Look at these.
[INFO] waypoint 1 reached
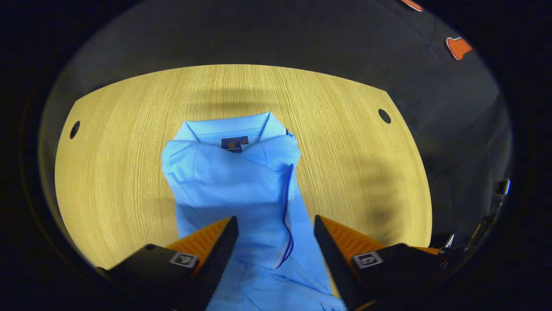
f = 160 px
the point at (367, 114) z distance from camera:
34.9 centimeters
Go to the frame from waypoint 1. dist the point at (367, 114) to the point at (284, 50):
27.1 centimeters
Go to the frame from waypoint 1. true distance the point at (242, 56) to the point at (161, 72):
20.8 centimeters
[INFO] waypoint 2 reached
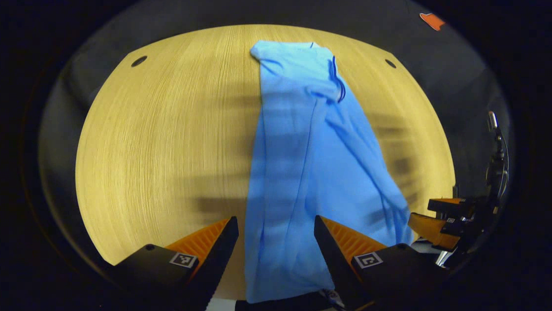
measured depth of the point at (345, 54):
31.9 centimeters
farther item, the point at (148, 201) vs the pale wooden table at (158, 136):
The pale wooden table at (158, 136)
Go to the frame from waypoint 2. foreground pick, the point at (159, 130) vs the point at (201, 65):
The point at (159, 130)
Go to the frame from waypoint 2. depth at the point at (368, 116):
26.3 centimeters
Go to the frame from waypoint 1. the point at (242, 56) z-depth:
28.0 centimeters
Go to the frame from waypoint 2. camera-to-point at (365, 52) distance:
34.2 centimeters
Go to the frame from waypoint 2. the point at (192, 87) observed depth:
24.6 centimeters
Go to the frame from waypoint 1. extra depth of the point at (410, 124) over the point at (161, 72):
15.5 centimeters
